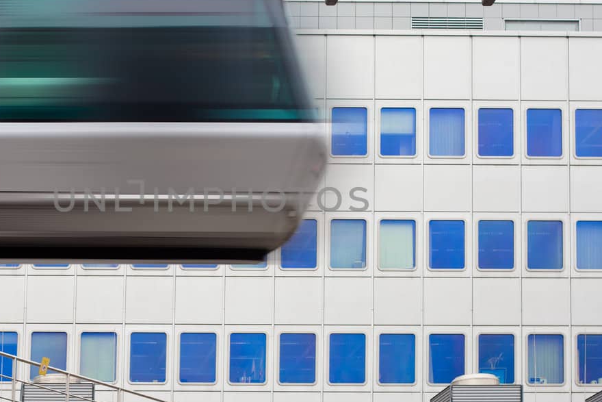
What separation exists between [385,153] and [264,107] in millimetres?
25885

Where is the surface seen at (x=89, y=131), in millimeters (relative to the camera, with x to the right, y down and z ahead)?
(-1638, -542, 11033)

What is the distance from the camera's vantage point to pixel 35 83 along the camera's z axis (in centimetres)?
1135

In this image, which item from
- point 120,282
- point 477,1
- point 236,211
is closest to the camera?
point 236,211

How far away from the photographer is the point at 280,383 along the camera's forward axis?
118 ft

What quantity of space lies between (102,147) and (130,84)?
0.60 metres

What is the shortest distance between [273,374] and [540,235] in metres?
7.69

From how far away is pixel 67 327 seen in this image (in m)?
36.5

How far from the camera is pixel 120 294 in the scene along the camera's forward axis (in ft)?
120

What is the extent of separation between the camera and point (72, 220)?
1085cm

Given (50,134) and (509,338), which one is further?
(509,338)

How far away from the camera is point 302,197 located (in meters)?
10.9

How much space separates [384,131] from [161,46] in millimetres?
25679

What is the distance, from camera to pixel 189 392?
35816 millimetres

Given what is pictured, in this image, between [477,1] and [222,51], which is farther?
[477,1]

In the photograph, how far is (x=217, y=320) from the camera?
119 feet

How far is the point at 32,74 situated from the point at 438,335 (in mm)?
25981

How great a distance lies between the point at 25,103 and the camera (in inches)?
444

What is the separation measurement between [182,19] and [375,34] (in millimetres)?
25669

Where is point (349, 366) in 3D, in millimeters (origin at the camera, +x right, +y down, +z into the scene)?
(1220, 4146, 35980)

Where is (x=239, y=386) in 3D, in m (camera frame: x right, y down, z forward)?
(-1.55, 4.65, 35.83)

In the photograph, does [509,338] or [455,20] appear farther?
[455,20]

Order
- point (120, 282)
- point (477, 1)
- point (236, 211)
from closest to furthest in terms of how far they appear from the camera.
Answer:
point (236, 211) < point (120, 282) < point (477, 1)
